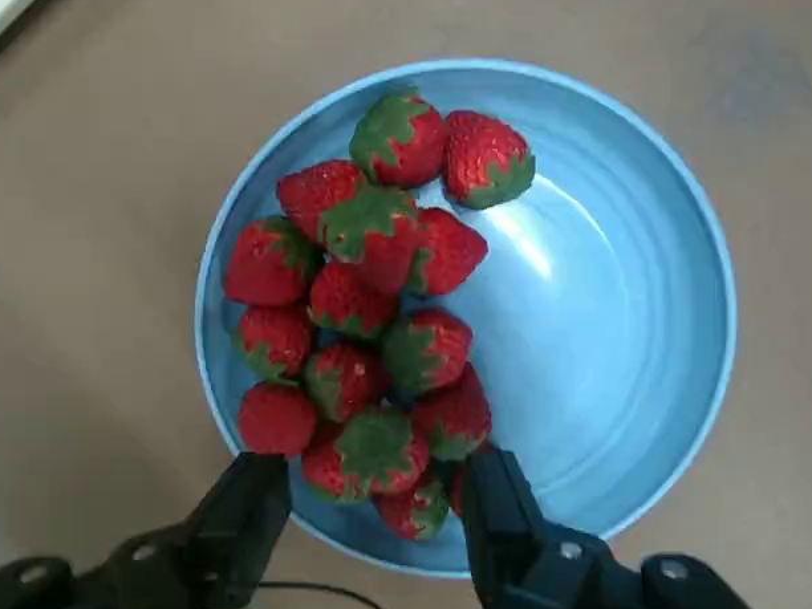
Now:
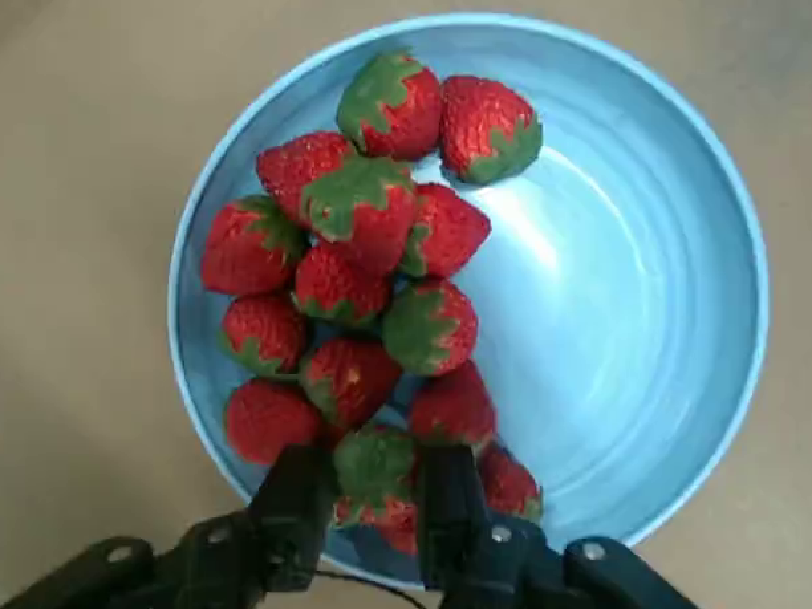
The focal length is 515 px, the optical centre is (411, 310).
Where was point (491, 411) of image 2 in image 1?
[488, 412]
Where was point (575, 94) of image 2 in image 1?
[565, 128]
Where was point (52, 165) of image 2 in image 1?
[90, 184]
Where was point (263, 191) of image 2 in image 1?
[283, 213]
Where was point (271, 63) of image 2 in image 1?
[290, 94]
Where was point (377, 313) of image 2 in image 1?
[383, 326]
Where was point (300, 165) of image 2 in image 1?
[317, 192]
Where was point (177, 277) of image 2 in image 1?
[204, 290]
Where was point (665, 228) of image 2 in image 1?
[647, 249]
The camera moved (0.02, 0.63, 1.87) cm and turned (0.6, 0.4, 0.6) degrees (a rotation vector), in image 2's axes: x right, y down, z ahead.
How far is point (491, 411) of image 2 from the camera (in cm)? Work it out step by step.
In image 1: (488, 412)
Lens distortion: small
Corrected for the turn = (488, 412) rotated by (-0.6, -0.4, -0.6) degrees = (486, 417)
Parallax in y = 417 − 411 = 6 px, too small to triangulate
Depth ≈ 17.7 cm
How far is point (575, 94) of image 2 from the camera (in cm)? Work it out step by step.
In image 1: (565, 128)
Lens distortion: small
Corrected for the turn = (565, 128) rotated by (-0.6, -0.4, -0.6) degrees = (559, 133)
Parallax in y = 133 − 94 = 39 px
Pixels from centre = 133 − 310 = -177 px
Depth = (focal length × move down − pixels from centre × move ahead) / parallax = (515 × 0.63 − (-177) × 1.87) / 39 = (324.45 − (-330.99)) / 39 = 655.44 / 39 = 16.8 cm
